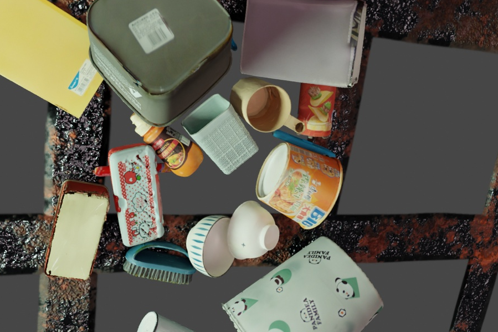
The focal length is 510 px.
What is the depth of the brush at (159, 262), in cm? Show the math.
Edge pixels: (125, 256), (195, 269)
Real span across the line of sight ~ 13.8 cm
Apparent span = sqrt((195 - 125)**2 + (269 - 256)**2) = 71 px
Distance = focal length * real span / apparent span = 510 * 13.8 / 71 = 99.1 cm
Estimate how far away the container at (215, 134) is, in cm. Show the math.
Edge pixels: (199, 105), (245, 161)
Real span across the line of sight ~ 13.3 cm
Apparent span = sqrt((245 - 199)**2 + (161 - 105)**2) = 72 px
Distance = focal length * real span / apparent span = 510 * 13.3 / 72 = 94.2 cm
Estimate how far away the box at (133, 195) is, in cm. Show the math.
Edge pixels: (131, 144), (143, 243)
Real span across the line of sight ~ 17.9 cm
Apparent span = sqrt((143 - 131)**2 + (243 - 144)**2) = 100 px
Distance = focal length * real span / apparent span = 510 * 17.9 / 100 = 91.3 cm
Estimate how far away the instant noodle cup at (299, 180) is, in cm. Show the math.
Edge pixels: (259, 172), (337, 199)
Real span across the line of sight ~ 15.8 cm
Apparent span = sqrt((337 - 259)**2 + (199 - 172)**2) = 83 px
Distance = focal length * real span / apparent span = 510 * 15.8 / 83 = 97.1 cm
